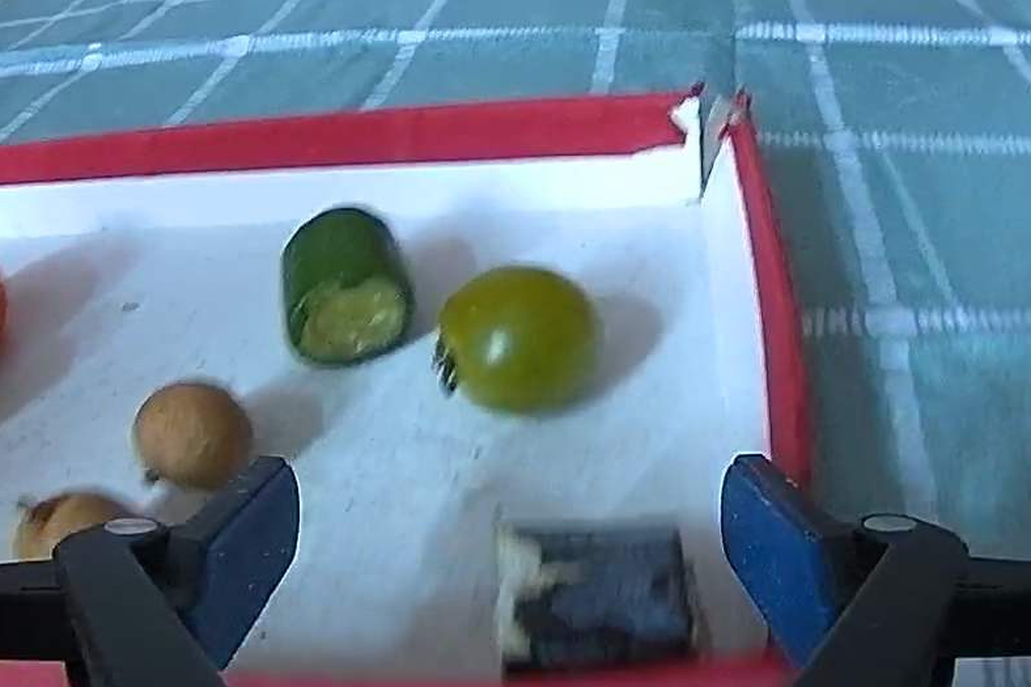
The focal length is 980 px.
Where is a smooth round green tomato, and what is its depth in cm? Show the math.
Pixel: (517, 342)
Edge pixels: (437, 339), (598, 339)
Apparent size = 598 - 437 = 161 px
Physical size: about 3.6 cm
Depth = focal length * physical size / apparent size = 980 * 3.6 / 161 = 21.9 cm
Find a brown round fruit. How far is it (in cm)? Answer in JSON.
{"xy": [190, 424], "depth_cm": 20.3}
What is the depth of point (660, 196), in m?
0.293
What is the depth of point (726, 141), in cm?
27.8
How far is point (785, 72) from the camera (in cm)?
38.0
